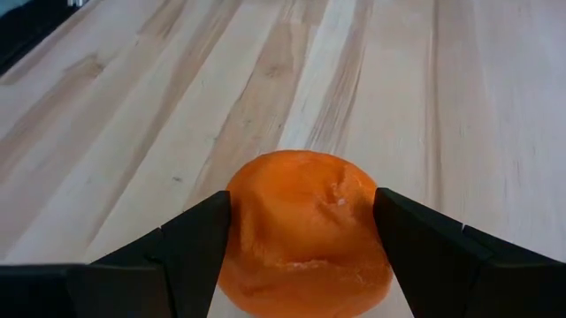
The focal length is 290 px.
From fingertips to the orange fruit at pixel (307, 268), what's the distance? 2.3 cm
